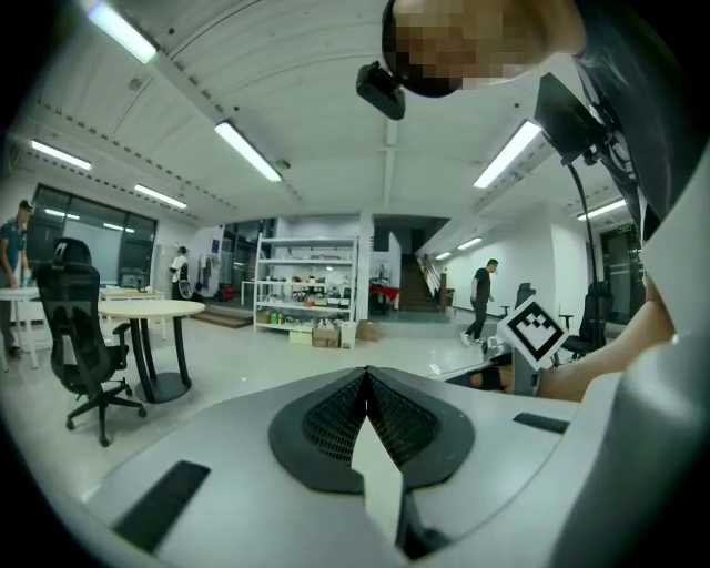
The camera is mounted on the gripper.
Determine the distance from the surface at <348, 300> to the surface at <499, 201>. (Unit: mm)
3500
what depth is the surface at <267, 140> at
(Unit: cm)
170.2
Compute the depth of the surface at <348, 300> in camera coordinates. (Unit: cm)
296.1
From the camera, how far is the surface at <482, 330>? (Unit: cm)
308.7
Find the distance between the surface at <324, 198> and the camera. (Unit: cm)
347.4
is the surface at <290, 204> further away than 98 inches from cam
Yep.
